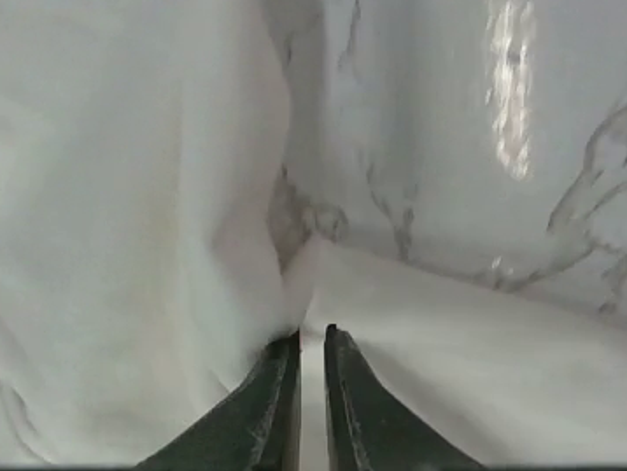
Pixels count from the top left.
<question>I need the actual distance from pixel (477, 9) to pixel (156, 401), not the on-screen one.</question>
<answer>About 128 mm.</answer>
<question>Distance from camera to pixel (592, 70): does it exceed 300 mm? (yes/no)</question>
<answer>No.</answer>
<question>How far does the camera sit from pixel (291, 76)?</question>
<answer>About 151 mm.</answer>
